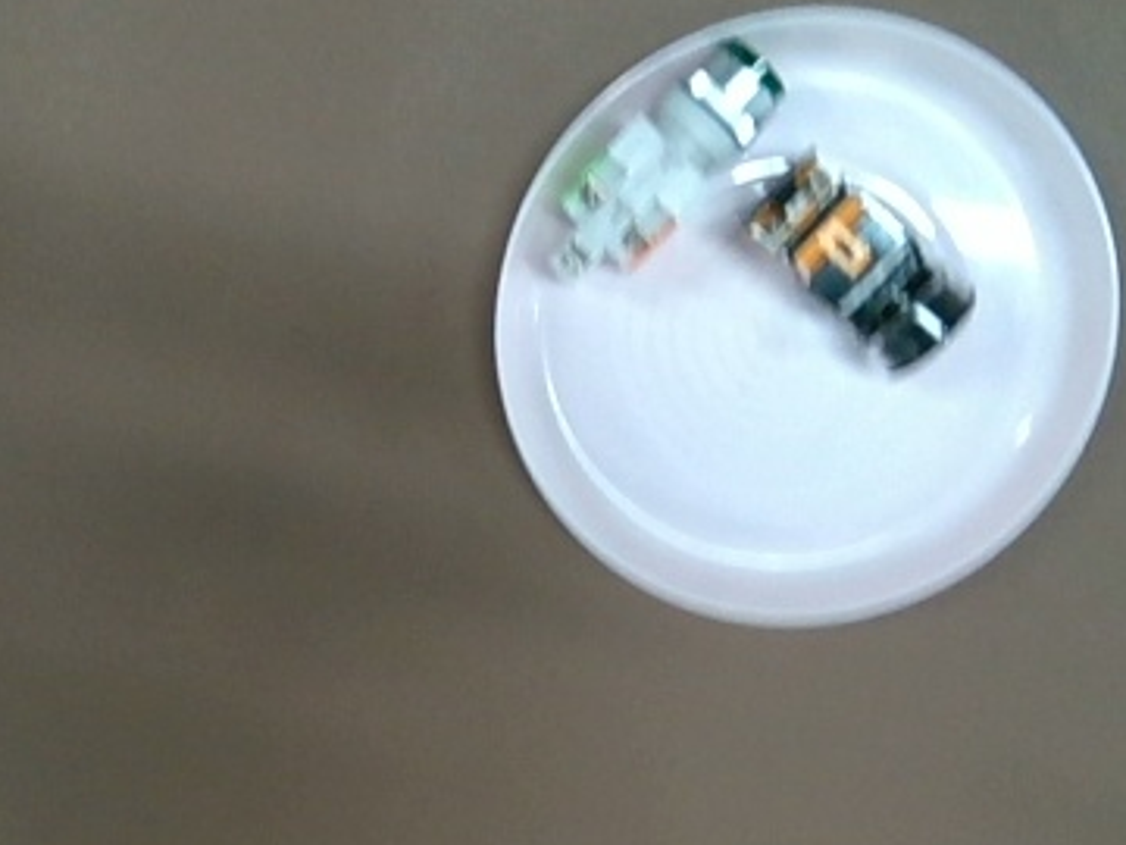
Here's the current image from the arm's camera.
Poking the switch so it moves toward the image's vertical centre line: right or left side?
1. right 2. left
1
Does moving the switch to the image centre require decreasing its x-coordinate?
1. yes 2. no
1
